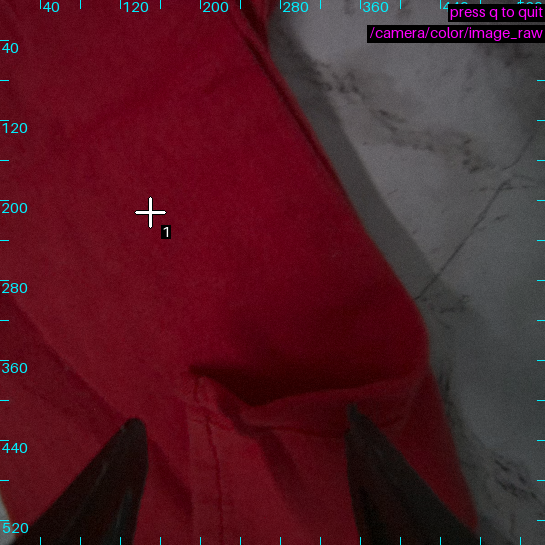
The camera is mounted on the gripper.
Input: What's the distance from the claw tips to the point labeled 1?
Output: Around 3.6 inches
